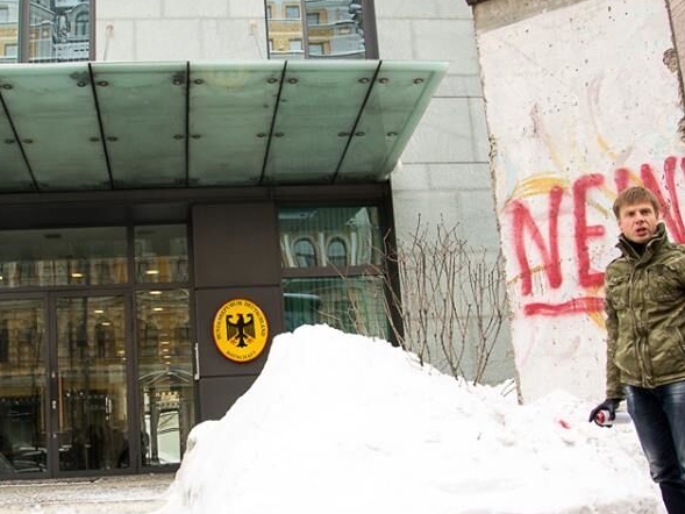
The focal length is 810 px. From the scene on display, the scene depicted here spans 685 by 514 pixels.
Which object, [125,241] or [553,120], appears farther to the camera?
[125,241]

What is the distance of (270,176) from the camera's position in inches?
447

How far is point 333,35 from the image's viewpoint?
1258cm

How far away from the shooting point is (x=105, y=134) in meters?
9.73

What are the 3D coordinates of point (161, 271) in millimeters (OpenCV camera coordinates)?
(-2681, 212, 11720)

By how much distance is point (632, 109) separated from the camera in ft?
21.3

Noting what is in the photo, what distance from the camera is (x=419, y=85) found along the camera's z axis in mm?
9488

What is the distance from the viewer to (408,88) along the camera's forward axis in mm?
9530

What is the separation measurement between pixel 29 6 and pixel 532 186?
29.1ft

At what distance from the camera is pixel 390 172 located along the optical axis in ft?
38.3

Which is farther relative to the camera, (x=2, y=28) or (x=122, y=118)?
(x=2, y=28)

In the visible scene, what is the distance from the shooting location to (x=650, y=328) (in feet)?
13.1

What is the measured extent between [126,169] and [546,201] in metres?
6.18

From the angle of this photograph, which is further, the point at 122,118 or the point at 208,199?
the point at 208,199

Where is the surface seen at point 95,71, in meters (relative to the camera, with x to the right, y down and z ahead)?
(-2.66, -2.00, 8.58)

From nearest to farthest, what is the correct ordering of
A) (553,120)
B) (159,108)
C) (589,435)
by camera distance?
(589,435) < (553,120) < (159,108)

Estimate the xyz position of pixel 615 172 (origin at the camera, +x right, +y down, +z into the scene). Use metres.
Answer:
(2.06, -0.63, 6.42)

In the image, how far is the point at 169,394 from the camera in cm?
1131

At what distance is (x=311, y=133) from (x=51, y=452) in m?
5.66

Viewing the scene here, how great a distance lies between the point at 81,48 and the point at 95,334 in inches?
168

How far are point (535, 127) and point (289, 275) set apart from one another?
5517mm

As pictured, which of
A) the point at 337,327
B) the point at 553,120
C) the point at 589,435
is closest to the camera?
the point at 589,435

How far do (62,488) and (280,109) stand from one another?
16.5ft
